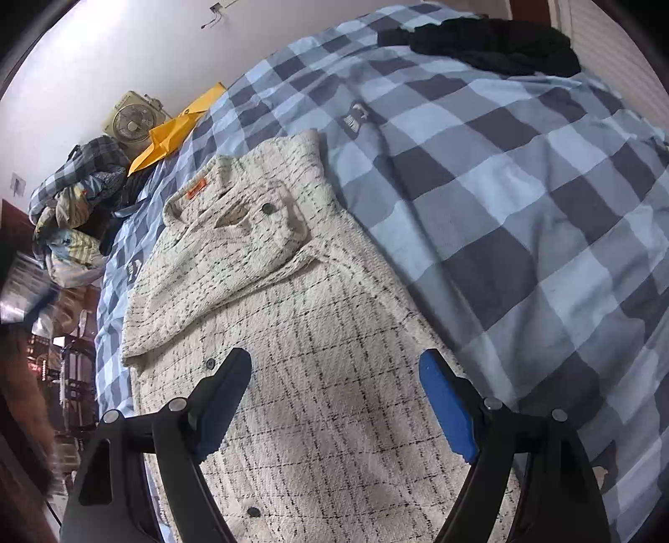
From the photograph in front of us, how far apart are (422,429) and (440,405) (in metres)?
0.12

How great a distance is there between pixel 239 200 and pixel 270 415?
30.8 centimetres

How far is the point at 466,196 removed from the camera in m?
0.24

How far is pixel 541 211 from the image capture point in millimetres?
192

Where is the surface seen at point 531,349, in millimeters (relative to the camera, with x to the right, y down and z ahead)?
(173, 56, 174)

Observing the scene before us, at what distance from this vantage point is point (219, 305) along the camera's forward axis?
323 millimetres

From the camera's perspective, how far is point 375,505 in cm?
17.1

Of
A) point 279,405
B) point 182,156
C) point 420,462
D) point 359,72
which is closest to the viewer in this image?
point 420,462

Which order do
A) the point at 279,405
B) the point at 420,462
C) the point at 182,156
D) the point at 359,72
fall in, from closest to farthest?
the point at 420,462 → the point at 279,405 → the point at 359,72 → the point at 182,156

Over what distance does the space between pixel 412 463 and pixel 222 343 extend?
0.838 ft

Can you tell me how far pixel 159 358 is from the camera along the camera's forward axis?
0.36 metres

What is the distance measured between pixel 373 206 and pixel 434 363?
206mm

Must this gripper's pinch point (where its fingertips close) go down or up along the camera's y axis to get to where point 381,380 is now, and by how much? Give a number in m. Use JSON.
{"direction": "down", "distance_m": 0.048}

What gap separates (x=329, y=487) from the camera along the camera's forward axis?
194 mm

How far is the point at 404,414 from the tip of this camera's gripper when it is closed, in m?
0.12

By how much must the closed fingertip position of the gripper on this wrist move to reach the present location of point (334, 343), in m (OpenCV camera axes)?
(-0.001, 0.019, 0.114)

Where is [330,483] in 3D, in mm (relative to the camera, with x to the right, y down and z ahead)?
(-3, 190, 196)

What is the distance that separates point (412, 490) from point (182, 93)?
85.28 inches

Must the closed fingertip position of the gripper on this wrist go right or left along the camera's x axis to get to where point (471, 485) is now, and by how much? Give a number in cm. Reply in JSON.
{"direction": "right", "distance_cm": 3.3}

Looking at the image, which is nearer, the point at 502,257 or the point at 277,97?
the point at 502,257

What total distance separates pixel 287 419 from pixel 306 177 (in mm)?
294

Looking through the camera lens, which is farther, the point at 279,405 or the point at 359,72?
the point at 359,72

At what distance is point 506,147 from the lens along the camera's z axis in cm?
22.4

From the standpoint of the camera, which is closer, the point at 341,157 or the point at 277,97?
the point at 341,157

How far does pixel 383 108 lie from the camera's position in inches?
13.11

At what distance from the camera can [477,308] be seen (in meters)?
0.21

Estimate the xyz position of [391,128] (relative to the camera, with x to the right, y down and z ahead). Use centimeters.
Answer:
(8.1, -22.5, 31.4)
